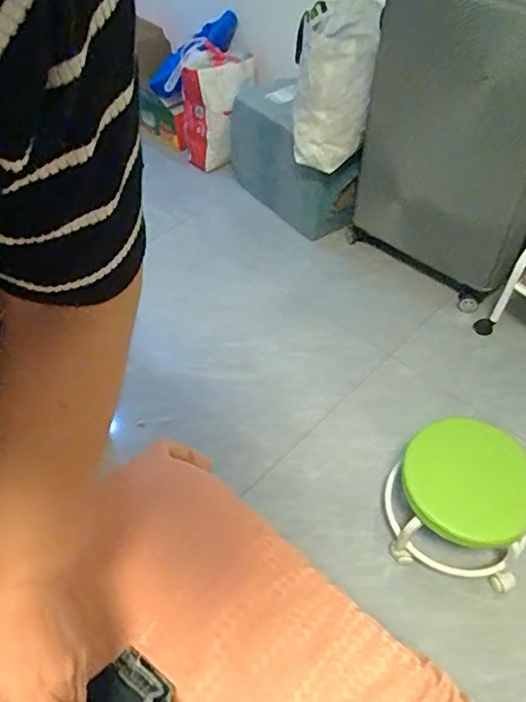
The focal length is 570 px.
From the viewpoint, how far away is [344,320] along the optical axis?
1.671 metres

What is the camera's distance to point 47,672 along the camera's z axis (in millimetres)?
362

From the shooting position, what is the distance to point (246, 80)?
1993 millimetres

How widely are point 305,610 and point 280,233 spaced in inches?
57.14

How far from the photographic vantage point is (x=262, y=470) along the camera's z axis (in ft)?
4.327

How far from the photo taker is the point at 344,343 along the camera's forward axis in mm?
1600

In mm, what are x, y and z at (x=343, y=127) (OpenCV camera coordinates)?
(208, -568, 1464)

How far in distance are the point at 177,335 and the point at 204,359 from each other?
110mm

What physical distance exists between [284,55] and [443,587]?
1648 millimetres

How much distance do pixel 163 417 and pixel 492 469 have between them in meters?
0.798

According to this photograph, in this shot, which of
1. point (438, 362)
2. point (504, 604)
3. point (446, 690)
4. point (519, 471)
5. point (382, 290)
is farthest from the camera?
point (382, 290)

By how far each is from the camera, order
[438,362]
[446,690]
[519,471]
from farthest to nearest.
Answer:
[438,362], [519,471], [446,690]

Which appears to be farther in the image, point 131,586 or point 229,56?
point 229,56

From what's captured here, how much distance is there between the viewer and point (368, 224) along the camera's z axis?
5.724 ft

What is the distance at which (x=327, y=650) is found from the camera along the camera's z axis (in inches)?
21.12

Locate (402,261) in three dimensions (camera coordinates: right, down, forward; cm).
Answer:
(42.8, -27.3, 174.1)

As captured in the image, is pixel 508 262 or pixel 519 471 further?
pixel 508 262

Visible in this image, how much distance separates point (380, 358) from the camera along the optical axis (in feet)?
5.069

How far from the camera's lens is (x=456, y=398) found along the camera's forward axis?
55.42 inches

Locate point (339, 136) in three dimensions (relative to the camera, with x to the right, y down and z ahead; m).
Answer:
(0.199, -0.550, 1.476)

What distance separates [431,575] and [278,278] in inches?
38.16

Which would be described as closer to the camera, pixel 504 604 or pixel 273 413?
pixel 504 604

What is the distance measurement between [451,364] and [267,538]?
1.031 meters
